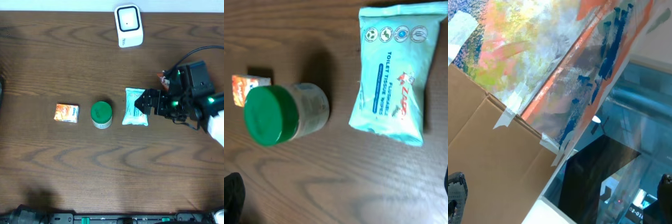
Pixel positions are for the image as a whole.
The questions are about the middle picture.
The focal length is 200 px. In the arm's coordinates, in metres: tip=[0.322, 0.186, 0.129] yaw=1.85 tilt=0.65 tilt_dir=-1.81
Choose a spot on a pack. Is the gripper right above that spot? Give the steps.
Pack: pixel (399, 75)
Where the gripper would land: (407, 135)
Gap right in the picture ≈ -0.008 m
Gap up in the picture ≈ 0.055 m
Picture right, in the arm's axes = (cos(yaw), sin(yaw)) = (cos(1.85), sin(1.85)) = (-0.276, 0.961)
Picture up, in the arm's axes = (-sin(yaw), cos(yaw)) = (-0.961, -0.276)
Move = gap right × picture right + gap up × picture up = -0.008 × (-0.276, 0.961) + 0.055 × (-0.961, -0.276) = (-0.051, -0.023) m
Goal = tip + move = (0.322, 0.186) + (-0.051, -0.023) = (0.271, 0.163) m
Length of the move = √((-0.051)² + (-0.023)²) = 0.056 m
Lined up (within 0.02 m)? 0.056 ≥ 0.02, so no
